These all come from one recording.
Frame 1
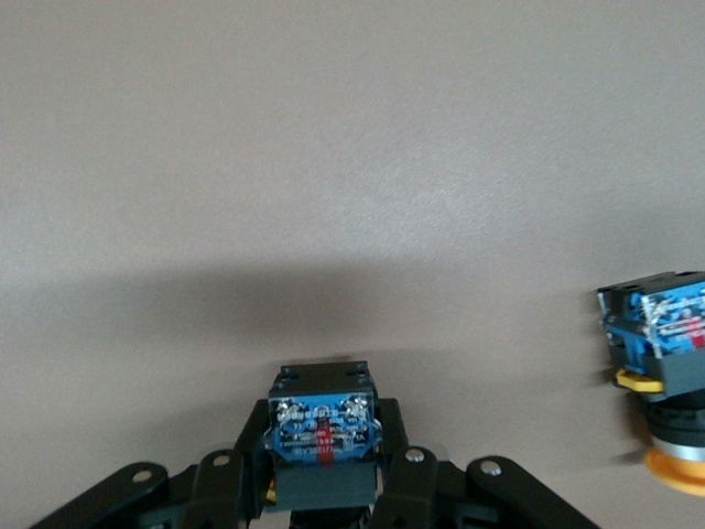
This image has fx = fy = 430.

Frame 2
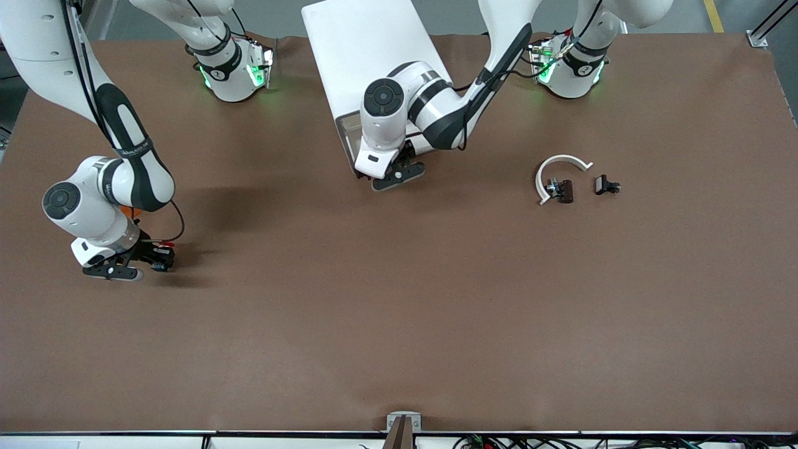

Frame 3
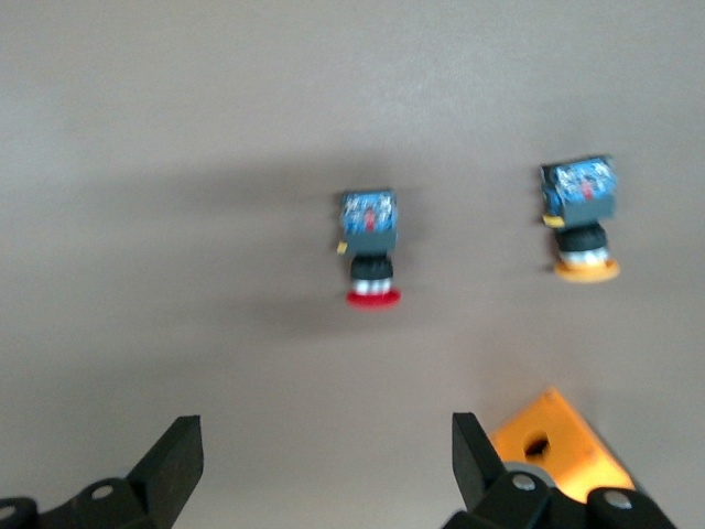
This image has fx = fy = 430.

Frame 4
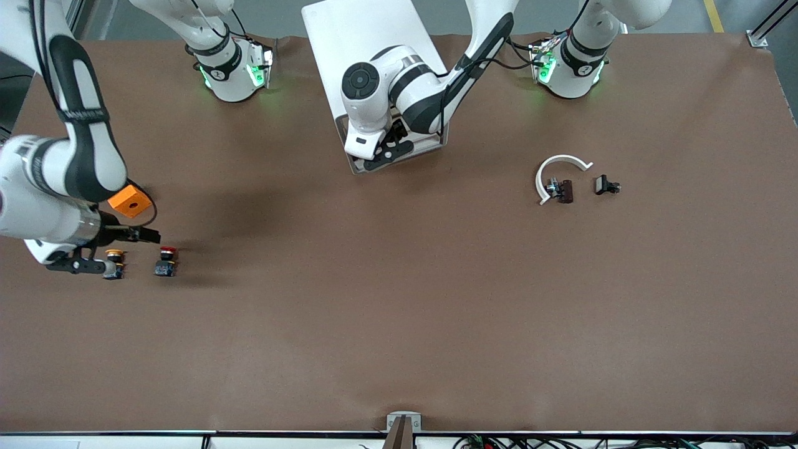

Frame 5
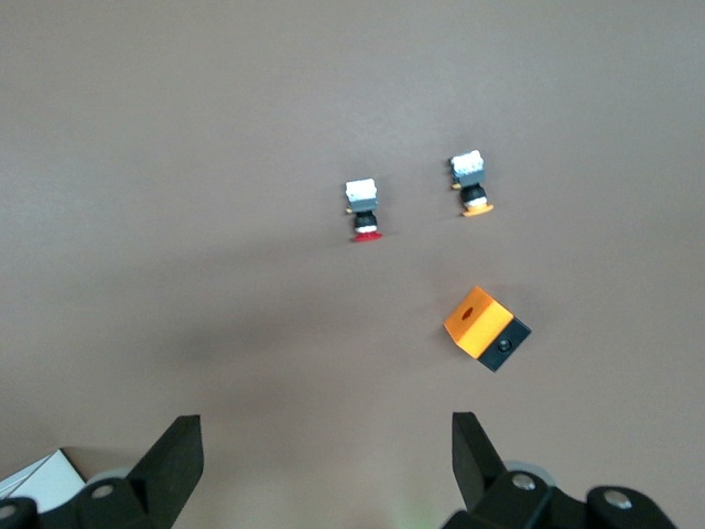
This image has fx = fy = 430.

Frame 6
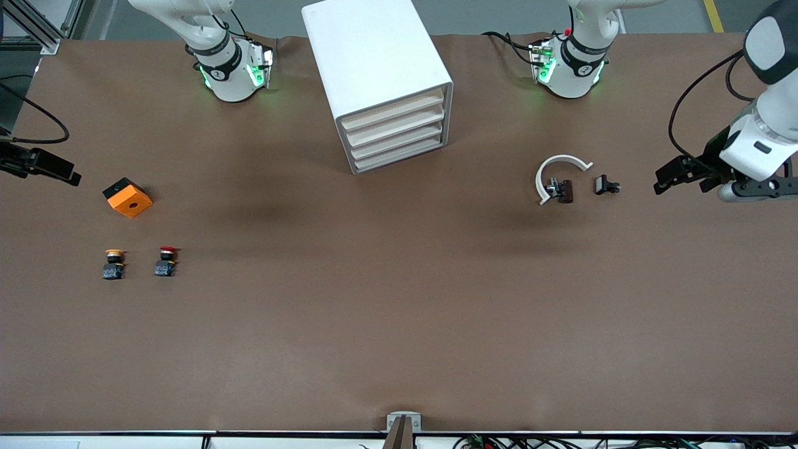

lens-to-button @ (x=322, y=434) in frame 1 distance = 5in
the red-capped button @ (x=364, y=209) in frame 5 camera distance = 21in
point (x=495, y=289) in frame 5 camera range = 23in
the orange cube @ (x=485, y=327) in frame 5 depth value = 20in
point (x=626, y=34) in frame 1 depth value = 7in
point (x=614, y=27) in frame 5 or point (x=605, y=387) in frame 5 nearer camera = point (x=614, y=27) in frame 5
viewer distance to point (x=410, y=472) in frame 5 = 25in
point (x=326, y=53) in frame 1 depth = 7in
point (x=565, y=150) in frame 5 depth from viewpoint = 22in
